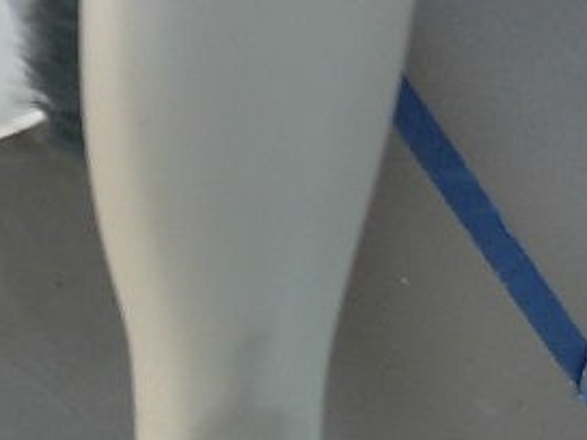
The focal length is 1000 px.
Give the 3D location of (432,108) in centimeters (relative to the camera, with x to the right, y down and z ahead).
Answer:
(3.6, -2.9, 27.6)

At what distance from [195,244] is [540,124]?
186 millimetres

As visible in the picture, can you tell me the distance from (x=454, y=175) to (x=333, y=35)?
0.563ft

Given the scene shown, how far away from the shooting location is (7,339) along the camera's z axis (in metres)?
0.259

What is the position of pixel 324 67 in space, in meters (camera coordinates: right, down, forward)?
(0.003, -0.016, 0.112)

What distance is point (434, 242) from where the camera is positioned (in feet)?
0.910

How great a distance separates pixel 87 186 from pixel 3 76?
0.036 meters

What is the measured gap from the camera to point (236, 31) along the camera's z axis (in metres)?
0.106

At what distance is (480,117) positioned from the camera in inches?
10.96

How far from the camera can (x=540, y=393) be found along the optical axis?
284mm

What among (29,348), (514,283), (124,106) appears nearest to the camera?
(124,106)

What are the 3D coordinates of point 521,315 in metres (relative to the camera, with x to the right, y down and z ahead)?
(0.061, 0.026, 0.282)

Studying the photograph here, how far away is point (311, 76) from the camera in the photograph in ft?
0.365

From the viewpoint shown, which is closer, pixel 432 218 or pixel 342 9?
pixel 342 9

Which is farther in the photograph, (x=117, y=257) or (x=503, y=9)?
(x=503, y=9)

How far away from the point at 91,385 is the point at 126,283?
153 mm

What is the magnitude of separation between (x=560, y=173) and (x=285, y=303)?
0.578 ft

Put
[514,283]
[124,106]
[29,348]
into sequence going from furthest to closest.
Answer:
[514,283] > [29,348] > [124,106]

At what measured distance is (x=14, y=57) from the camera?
257 millimetres

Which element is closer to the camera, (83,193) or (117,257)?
(117,257)

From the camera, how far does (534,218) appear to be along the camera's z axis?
0.282 m

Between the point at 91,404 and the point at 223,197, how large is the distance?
167mm

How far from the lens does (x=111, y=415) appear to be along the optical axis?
264 mm
